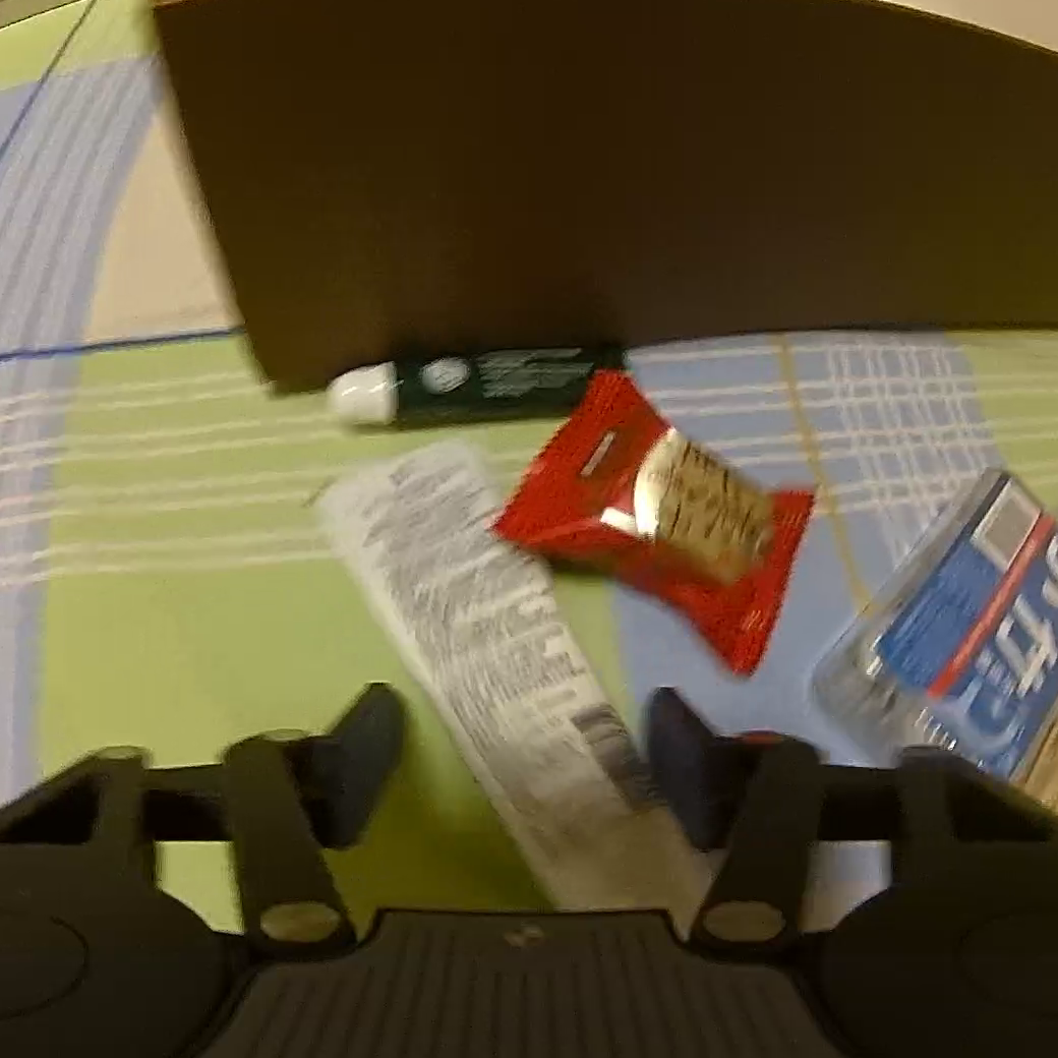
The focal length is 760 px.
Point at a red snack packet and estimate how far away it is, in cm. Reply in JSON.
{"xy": [619, 493], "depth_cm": 16.7}
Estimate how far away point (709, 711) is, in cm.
17.5
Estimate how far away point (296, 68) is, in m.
0.110
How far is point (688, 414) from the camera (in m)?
0.210
